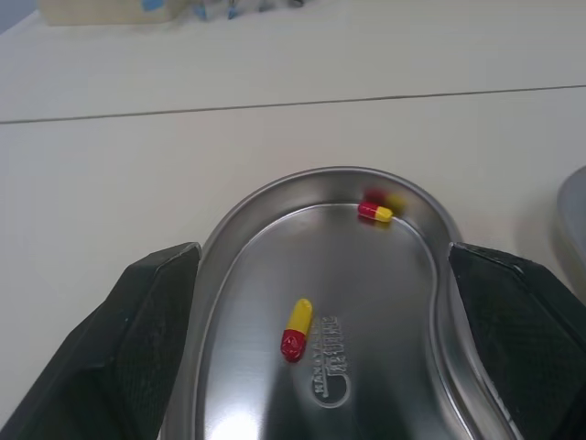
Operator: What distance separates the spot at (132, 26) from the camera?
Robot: 434 mm
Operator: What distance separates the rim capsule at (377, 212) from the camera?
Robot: 182 mm
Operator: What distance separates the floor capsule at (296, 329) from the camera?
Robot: 150 mm
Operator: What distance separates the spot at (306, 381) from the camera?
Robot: 138 mm
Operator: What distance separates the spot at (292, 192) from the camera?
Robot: 188 mm
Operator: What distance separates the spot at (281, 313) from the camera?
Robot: 158 mm
